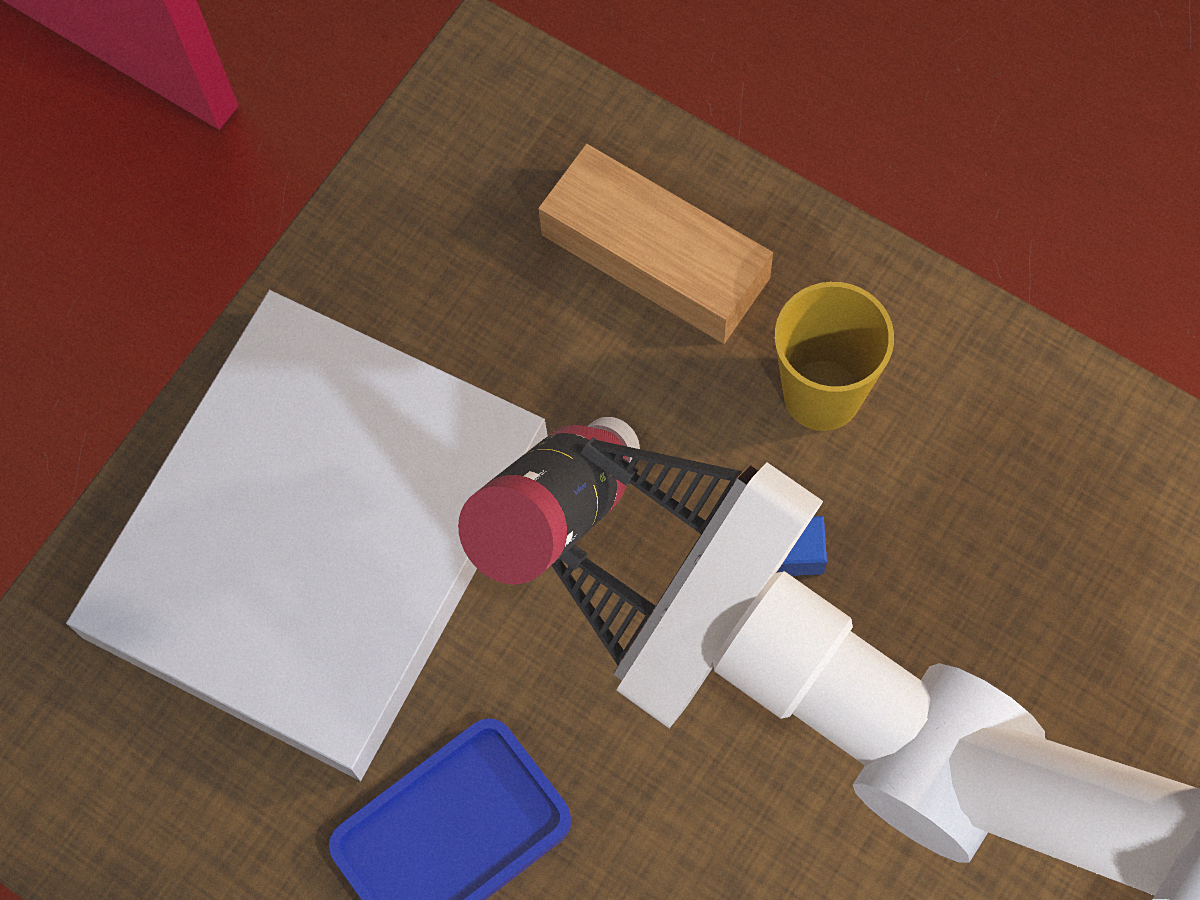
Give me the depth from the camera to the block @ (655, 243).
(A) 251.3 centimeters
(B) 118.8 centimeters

B

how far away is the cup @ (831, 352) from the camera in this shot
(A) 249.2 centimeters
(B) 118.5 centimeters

B

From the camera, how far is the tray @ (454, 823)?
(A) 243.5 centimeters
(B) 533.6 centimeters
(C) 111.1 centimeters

C

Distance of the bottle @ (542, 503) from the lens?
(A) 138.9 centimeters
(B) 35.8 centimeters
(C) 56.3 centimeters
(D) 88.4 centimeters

D

